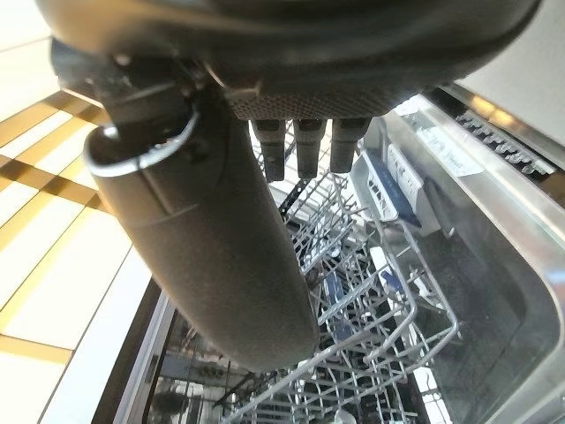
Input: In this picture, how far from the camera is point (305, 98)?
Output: 2.8 inches
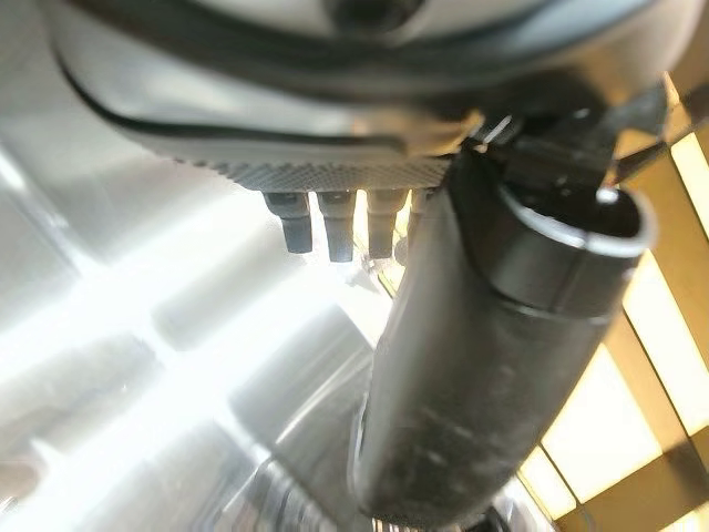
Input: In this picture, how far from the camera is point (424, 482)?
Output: 2.9 inches
